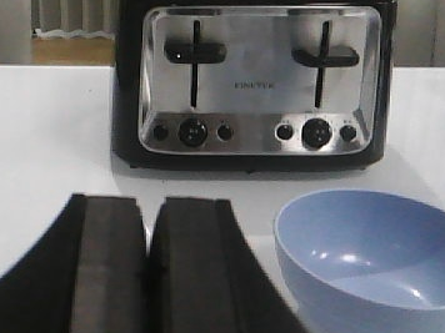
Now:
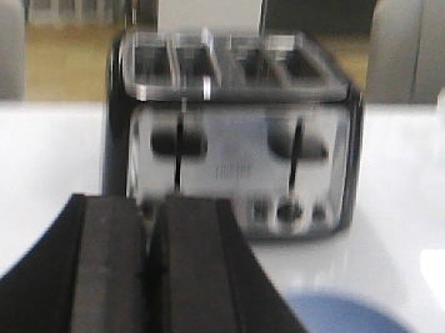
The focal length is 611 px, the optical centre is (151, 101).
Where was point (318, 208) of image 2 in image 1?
[347, 126]
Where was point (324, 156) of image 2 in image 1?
[353, 64]
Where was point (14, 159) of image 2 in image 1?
[17, 103]
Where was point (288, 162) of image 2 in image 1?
[314, 73]
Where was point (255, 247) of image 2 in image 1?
[279, 173]
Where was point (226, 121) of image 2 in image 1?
[247, 24]
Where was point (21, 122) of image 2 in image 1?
[26, 75]
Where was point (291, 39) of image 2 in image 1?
out of view
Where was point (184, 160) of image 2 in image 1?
[201, 74]
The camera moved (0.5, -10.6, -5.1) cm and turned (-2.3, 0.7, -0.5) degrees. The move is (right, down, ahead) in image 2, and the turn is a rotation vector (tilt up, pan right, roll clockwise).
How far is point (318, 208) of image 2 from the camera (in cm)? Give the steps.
In image 1: (347, 126)
Lens distortion: small
Without the rotation = (347, 126) rotated by (2.3, -0.7, 0.5) degrees = (339, 103)
Shift in y = 103 - 208 = -105 px
Pixels from centre = 103 - 101 = 2 px
Depth = (focal length · move down - pixels from centre · move ahead) / shift = (611 · (-10.6) - 2 · (-5.1)) / (-105) = (-6476.6 - (-10.2)) / (-105) = -6466.4 / (-105) = 61.6 cm
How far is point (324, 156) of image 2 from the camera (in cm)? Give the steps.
In image 1: (353, 64)
Lens distortion: small
Without the rotation = (353, 64) rotated by (2.3, -0.7, 0.5) degrees = (346, 41)
Shift in y = 41 - 156 = -115 px
Pixels from centre = 41 - 101 = -60 px
Depth = (focal length · move down - pixels from centre · move ahead) / shift = (611 · (-10.6) - (-60) · (-5.1)) / (-115) = (-6476.6 - 306) / (-115) = -6782.6 / (-115) = 59.0 cm
